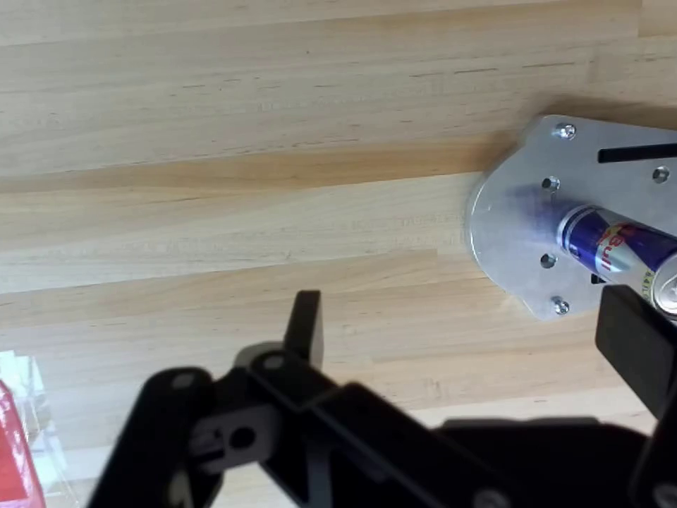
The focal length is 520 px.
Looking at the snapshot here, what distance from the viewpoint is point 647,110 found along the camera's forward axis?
0.437 m

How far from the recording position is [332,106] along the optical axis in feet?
1.409

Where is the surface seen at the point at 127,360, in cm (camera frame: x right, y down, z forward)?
(-19.6, 9.9, 49.3)

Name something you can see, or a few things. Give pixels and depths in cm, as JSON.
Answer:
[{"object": "plate", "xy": [510, 222], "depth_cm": 44.7}, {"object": "can", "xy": [623, 243], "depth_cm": 36.6}]

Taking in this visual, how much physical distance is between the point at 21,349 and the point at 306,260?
0.899 feet

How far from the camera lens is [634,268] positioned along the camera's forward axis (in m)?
0.344

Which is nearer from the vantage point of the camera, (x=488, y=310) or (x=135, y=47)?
(x=135, y=47)

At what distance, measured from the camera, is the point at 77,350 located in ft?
1.605

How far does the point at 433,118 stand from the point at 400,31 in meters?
0.074

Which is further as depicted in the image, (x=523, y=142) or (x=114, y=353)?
(x=114, y=353)

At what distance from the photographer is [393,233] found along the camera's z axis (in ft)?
1.518

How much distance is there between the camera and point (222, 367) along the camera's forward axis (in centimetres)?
49.7

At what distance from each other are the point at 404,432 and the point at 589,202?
0.422 metres

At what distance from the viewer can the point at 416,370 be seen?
0.505 meters

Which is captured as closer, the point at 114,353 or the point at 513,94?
the point at 513,94

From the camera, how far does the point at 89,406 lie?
507 mm

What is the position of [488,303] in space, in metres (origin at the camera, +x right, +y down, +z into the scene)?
(0.143, 0.047, 0.485)

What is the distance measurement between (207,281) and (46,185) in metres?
0.152
